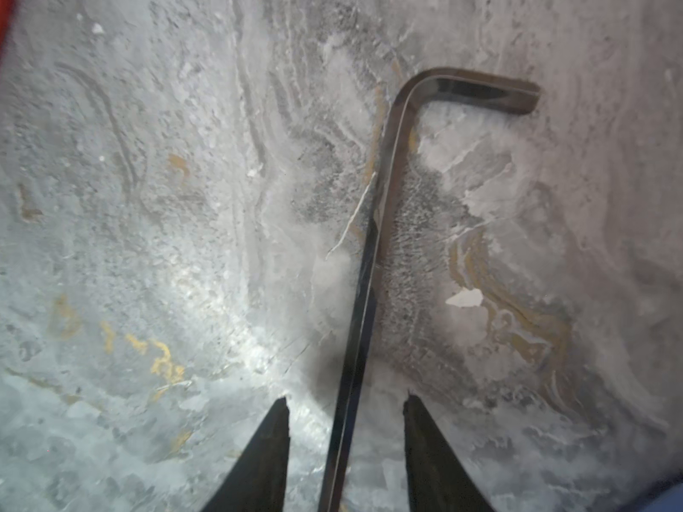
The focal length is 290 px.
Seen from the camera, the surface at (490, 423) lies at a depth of 0.11 metres.
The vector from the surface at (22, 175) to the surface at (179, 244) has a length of 0.07 metres.
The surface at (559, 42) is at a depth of 0.09 metres.
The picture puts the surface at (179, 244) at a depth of 0.11 metres.
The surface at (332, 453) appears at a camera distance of 0.11 metres.
